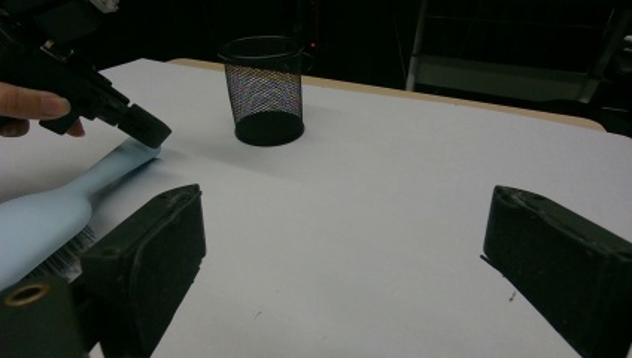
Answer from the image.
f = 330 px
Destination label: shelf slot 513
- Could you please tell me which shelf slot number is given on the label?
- Slot 513
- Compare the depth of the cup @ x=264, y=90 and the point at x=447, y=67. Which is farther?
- the point at x=447, y=67
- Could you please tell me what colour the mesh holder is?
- Black
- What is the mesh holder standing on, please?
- A pale tabletop
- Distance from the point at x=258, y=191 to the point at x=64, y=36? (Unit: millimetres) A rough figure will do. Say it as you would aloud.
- one hundred eighty millimetres
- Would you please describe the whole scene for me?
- A pale tabletop holds a black mesh holder towards the back and a light blue hairbrush on the left. A hand and a black device reach in from the left, near the end of the brush. Dark gripper jaws show at both sides in the foreground, and the background is mostly dark.
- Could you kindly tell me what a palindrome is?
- A palindrome is a word or phrase that reads the same forwards and backwards, such as "level".
